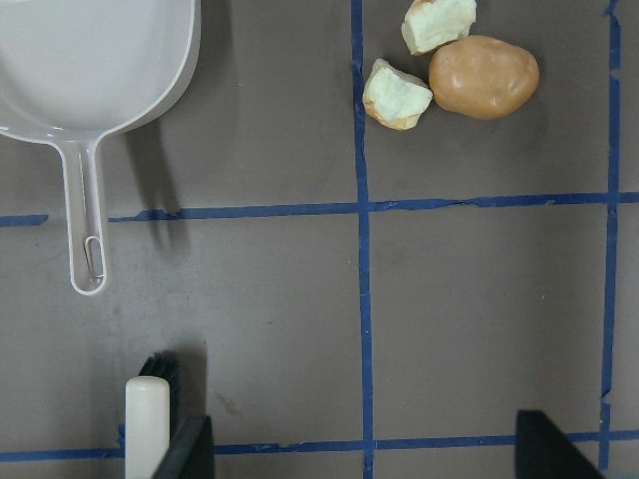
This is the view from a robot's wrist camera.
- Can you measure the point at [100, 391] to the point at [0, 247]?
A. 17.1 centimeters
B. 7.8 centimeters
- A
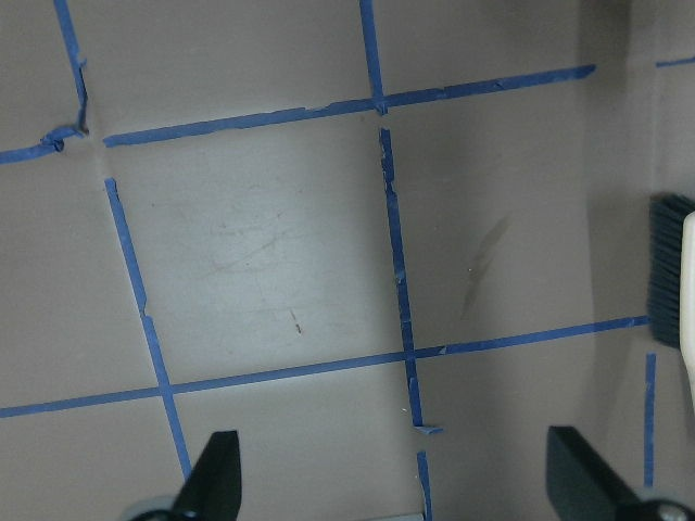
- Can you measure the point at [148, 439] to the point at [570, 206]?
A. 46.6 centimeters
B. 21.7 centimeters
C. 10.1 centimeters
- A
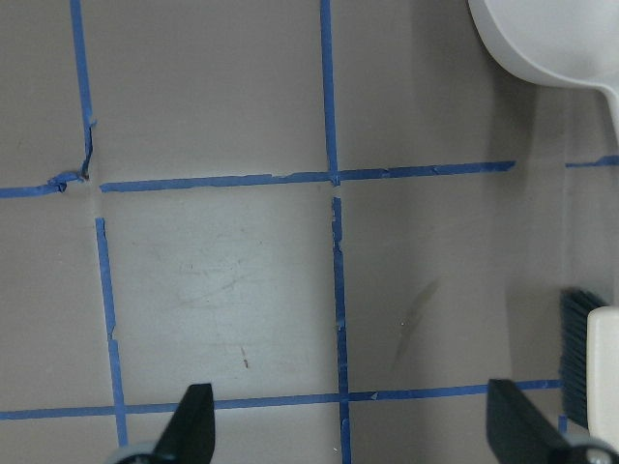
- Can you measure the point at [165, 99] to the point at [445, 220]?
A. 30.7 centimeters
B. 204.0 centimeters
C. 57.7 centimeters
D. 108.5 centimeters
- A
